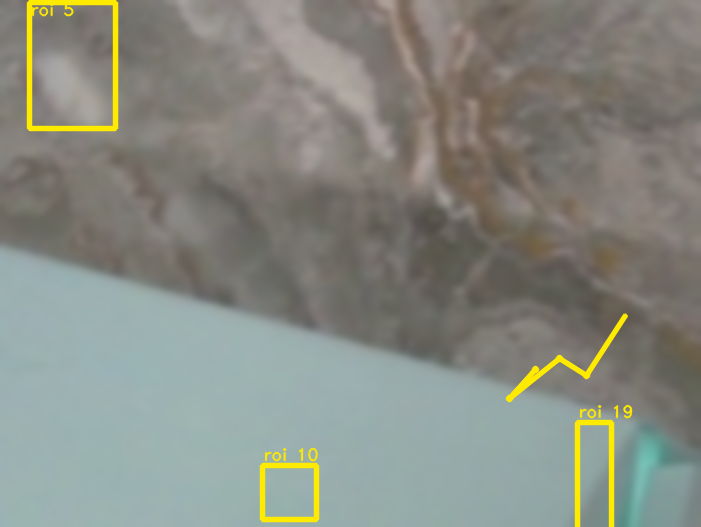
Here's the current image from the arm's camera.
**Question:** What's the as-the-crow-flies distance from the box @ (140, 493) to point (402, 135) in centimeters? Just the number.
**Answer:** 10.2

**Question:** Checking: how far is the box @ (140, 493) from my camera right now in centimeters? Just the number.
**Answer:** 15.7

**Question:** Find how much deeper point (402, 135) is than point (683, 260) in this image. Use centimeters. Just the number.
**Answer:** 4.0

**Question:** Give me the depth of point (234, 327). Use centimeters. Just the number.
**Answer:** 18.5

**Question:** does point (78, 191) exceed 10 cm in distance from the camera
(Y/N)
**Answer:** Y.

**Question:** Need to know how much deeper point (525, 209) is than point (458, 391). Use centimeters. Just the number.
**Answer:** 4.8

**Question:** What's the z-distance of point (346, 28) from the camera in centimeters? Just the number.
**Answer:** 24.2

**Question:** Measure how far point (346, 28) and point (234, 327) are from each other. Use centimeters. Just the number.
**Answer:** 8.8

